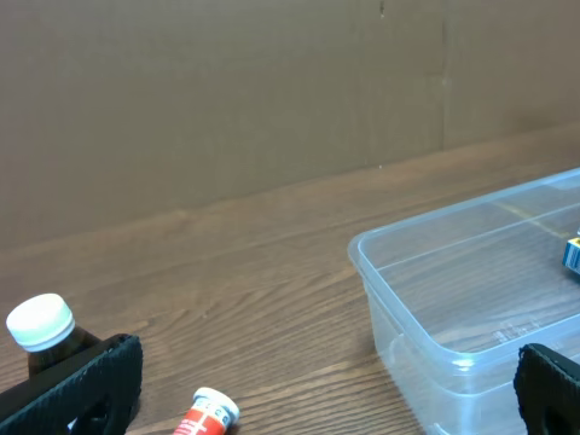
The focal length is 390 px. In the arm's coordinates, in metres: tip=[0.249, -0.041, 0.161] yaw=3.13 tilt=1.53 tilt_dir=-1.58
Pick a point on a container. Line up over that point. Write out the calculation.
Container: pixel (475, 294)
Going straight down, the gripper lands: below the image
Gap right in the image ≈ 0.115 m
Gap up in the image ≈ 0.212 m
Image right, in the arm's axes = (cos(yaw), sin(yaw)) = (cos(3.13), sin(3.13)) = (-1.000, 0.012)
Image up, in the arm's axes = (-sin(yaw), cos(yaw)) = (-0.012, -1.000)
Move = gap right * image right + gap up * image up = 0.115 * (-1.000, 0.012) + 0.212 * (-0.012, -1.000) = (-0.118, -0.211) m
Goal = tip + move = (0.249, -0.041) + (-0.118, -0.211) = (0.131, -0.252) m
Length of the move = sqrt((-0.118)^2 + (-0.211)^2) = 0.242 m
Lined up to begin with (within 0.02 m)? 0.242 >= 0.02, so no
